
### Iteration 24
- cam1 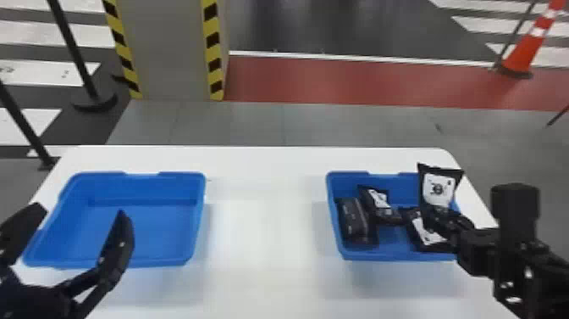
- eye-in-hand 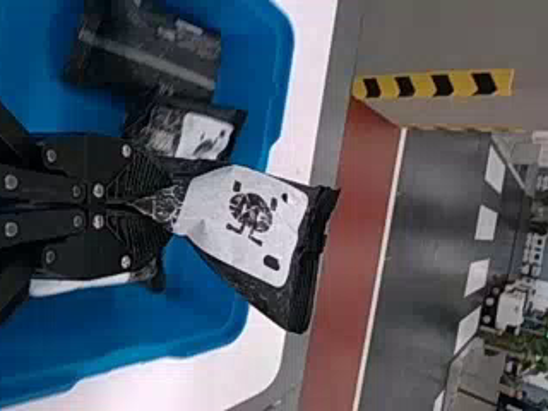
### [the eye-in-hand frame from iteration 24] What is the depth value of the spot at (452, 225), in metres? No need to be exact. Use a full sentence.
The camera is separated from the spot at (452, 225) by 4.7 m.

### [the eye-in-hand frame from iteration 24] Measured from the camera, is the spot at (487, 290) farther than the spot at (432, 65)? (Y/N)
Y


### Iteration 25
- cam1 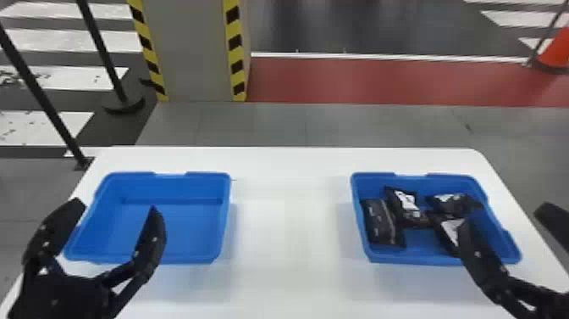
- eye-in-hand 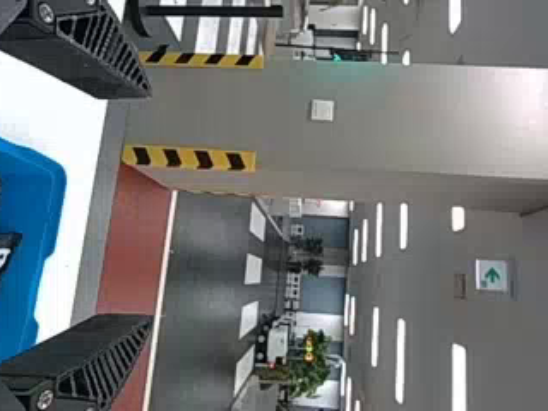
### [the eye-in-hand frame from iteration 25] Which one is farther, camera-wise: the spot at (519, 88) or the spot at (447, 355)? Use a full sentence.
Of the two, the spot at (519, 88) and the spot at (447, 355), the farther is the spot at (447, 355).

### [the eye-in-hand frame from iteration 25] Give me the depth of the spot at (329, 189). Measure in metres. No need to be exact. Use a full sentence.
From where the picture was taken, the spot at (329, 189) is about 2.6 m away.

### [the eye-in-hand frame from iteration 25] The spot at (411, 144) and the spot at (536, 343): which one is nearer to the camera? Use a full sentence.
Checking the spot at (411, 144) against the spot at (536, 343), the one with less depth is the spot at (411, 144).

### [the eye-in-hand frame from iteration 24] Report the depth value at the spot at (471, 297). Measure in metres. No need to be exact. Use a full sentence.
From the lens, the spot at (471, 297) is about 6.5 m away.

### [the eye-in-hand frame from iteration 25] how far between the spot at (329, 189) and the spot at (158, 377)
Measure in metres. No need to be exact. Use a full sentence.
The distance separating the spot at (329, 189) and the spot at (158, 377) is roughly 2.3 m.

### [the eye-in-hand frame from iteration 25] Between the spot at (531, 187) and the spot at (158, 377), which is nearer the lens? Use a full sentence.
Between the spot at (158, 377) and the spot at (531, 187), the one more in the foreground is the spot at (531, 187).

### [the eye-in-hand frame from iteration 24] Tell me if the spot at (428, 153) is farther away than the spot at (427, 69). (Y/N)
Y

